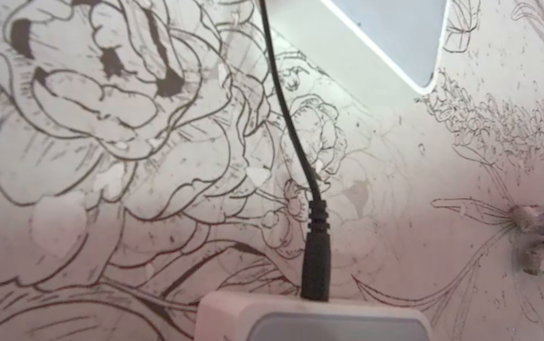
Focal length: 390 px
**Question:** Does the power lead located at (x=315, y=250) lie beyond 9.7 inches of the camera? True or false?
**Answer:** false

**Question:** Please give distance of the surface at (x=487, y=227) from the switch located at (x=307, y=340). A rough figure will do. Tell me briefly.
**Answer:** Roughly 6 inches.

**Question:** The surface at (x=487, y=227) is how far from the camera? A rough figure will do. Answer in a sentence.
**Answer:** It's 8 inches away.

**Question:** Range to the switch located at (x=307, y=340)? A rough figure will do. Tell me briefly.
**Answer:** Roughly 4 inches.

**Question:** Please determine how far apart the surface at (x=461, y=185) and the surface at (x=339, y=156) are. A rough figure will do. Tell me briefly.
**Answer:** Around 3 inches.

**Question:** What distance separates the surface at (x=393, y=228) from the camera? A rough figure will do. Tell me briefly.
**Answer:** Roughly 6 inches from the viewpoint.

